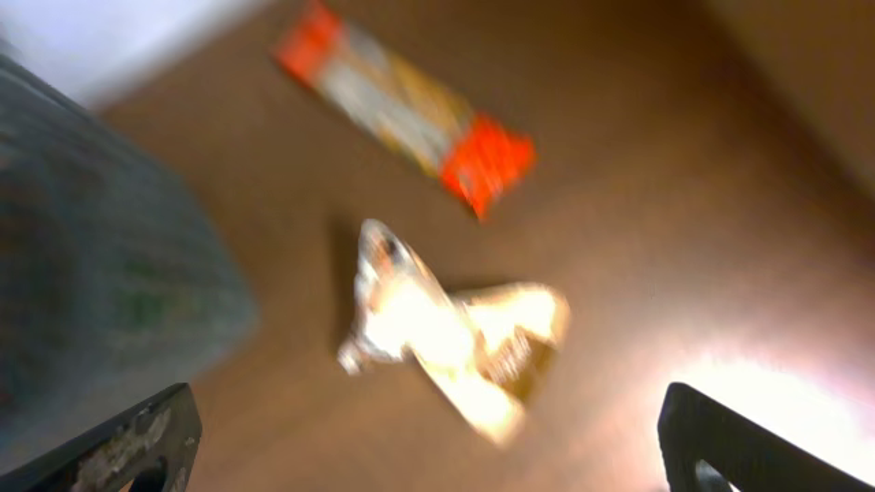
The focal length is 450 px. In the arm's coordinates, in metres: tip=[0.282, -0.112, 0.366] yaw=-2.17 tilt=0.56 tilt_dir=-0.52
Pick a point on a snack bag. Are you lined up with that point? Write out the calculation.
Snack bag: pixel (451, 328)
Going straight down, the gripper lands at: (453, 328)
Gap right in the image ≈ -0.001 m
Gap up in the image ≈ -0.001 m
Image right, in the arm's axes = (cos(yaw), sin(yaw)) = (cos(-2.17), sin(-2.17)) = (-0.564, -0.826)
Image up, in the arm's axes = (-sin(yaw), cos(yaw)) = (0.826, -0.564)
Move = gap right * image right + gap up * image up = -0.001 * (-0.564, -0.826) + (-0.001) * (0.826, -0.564) = (0.000, 0.001) m
New position = tip + move = (0.282, -0.112) + (0.000, 0.001) = (0.282, -0.111) m
Distance to move = sqrt(0.000^2 + 0.001^2) = 0.001 m
Lined up (within 0.02 m)? 0.001 < 0.02, so yes
